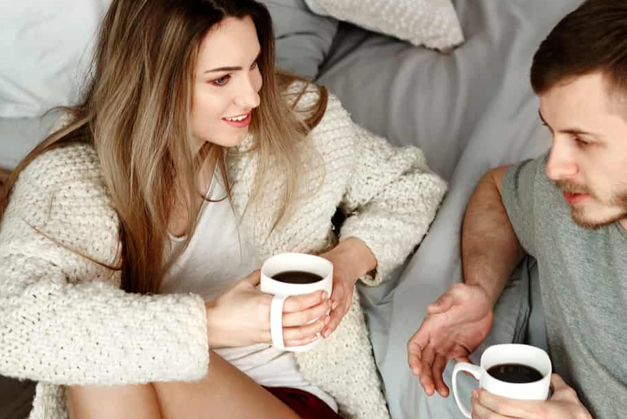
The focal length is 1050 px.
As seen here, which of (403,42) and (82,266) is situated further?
(403,42)

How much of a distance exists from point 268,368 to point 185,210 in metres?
0.28

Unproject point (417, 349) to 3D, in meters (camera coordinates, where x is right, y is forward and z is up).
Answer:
(0.15, 1.46, -0.19)

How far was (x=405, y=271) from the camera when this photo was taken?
1648 mm

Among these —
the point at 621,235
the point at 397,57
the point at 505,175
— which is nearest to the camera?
the point at 621,235

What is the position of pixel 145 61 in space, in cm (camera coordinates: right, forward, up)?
(-23, 143, 20)

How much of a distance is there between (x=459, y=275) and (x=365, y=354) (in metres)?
0.19

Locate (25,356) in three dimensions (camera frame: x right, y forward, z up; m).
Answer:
(-0.36, 1.33, -0.19)

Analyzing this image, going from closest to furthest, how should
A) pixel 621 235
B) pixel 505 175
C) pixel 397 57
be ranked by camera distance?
pixel 621 235
pixel 505 175
pixel 397 57

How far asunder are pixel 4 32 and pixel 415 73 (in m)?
0.80

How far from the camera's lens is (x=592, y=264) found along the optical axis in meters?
1.33

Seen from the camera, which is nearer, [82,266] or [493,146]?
[82,266]

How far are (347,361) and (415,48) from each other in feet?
2.84

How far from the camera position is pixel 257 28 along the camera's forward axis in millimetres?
1514

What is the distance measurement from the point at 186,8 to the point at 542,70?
49cm

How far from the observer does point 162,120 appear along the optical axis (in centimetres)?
145

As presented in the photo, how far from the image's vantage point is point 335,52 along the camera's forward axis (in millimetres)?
2221

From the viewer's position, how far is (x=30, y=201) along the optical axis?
4.73 ft

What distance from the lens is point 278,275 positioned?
53.0 inches

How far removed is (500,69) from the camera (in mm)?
2103

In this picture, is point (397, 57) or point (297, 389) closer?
point (297, 389)

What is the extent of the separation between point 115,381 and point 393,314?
46cm

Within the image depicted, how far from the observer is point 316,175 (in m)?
1.62
